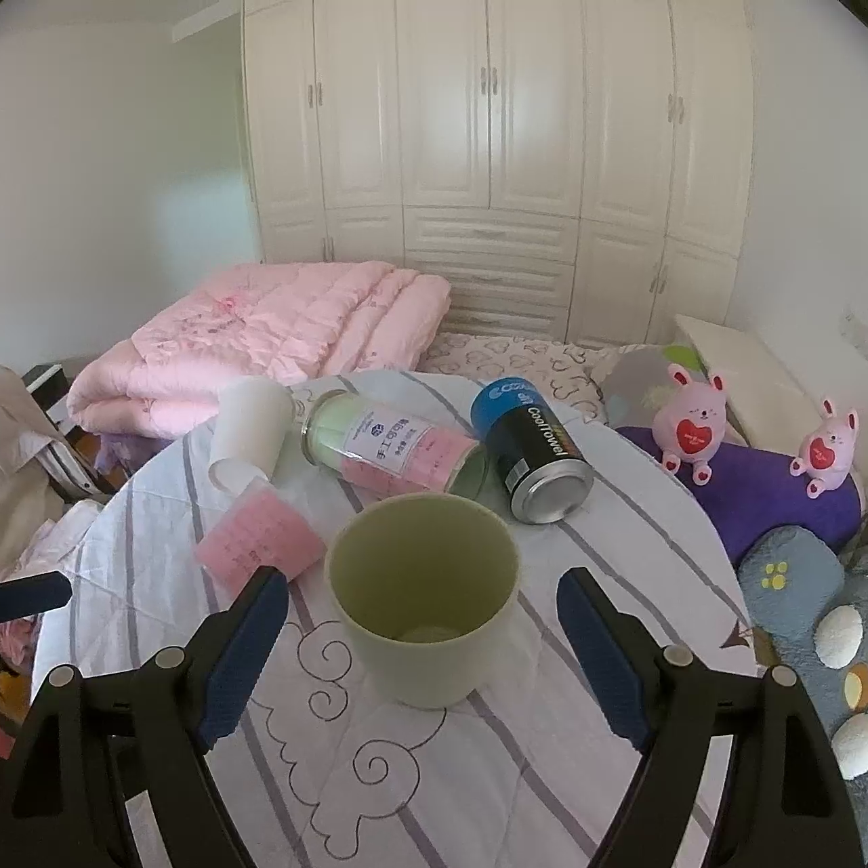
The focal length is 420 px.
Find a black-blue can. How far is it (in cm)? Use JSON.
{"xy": [529, 455], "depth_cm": 27.4}
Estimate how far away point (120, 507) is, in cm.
31.5
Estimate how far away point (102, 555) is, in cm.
27.1
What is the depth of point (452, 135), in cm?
136.7
